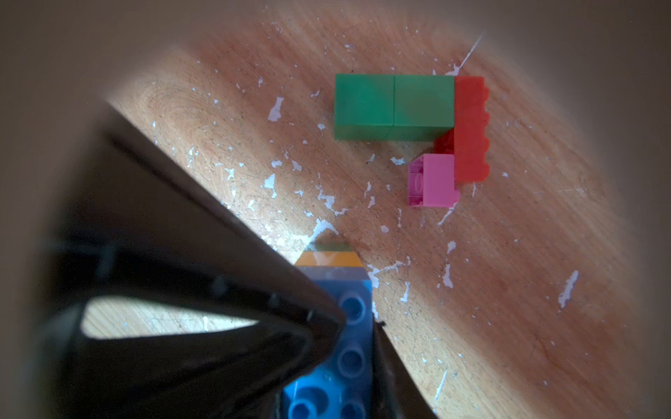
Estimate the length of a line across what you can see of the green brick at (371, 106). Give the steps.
Physical size ≈ 3.7 cm
Edges: (334, 106), (393, 107)
Apparent size = √((393 - 334)² + (107 - 106)²) = 59 px
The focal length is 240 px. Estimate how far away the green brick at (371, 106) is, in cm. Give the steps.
Depth = focal length · physical size / apparent size = 240 · 3.7 / 59 = 15.1 cm
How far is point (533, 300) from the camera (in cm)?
17.1
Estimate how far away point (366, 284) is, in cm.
8.2
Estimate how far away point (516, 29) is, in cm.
18.1
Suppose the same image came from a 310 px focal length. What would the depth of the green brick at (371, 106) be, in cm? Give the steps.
Depth = focal length · physical size / apparent size = 310 · 3.7 / 59 = 19.4 cm
